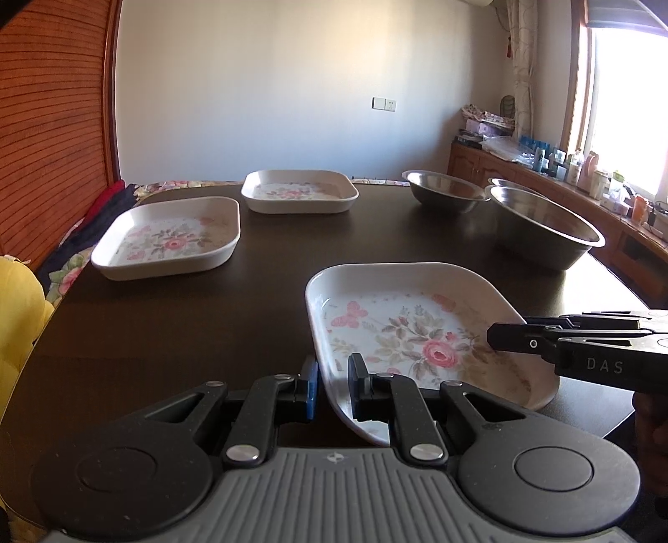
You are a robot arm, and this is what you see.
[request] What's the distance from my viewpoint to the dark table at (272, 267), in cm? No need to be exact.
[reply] About 26 centimetres.
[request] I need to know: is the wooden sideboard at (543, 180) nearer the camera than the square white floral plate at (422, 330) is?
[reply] Nope.
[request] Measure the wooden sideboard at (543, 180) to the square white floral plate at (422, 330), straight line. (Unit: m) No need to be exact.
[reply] About 1.63 metres.
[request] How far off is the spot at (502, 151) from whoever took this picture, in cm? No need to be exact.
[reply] About 159 centimetres.
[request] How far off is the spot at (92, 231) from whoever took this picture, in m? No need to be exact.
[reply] About 0.73 metres.
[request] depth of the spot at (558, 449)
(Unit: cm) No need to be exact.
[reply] About 5 centimetres.
